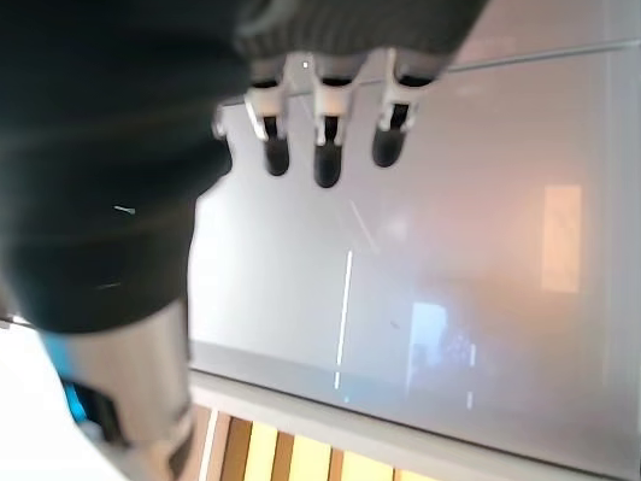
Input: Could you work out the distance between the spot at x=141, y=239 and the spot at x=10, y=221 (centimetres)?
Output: About 2.0 centimetres
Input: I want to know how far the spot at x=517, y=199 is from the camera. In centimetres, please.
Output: About 42.6 centimetres
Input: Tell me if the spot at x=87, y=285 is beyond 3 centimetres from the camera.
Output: Yep
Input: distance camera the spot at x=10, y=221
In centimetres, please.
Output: About 5.6 centimetres
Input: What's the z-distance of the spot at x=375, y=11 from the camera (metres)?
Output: About 0.076 metres
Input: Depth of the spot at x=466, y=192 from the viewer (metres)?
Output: About 0.447 metres
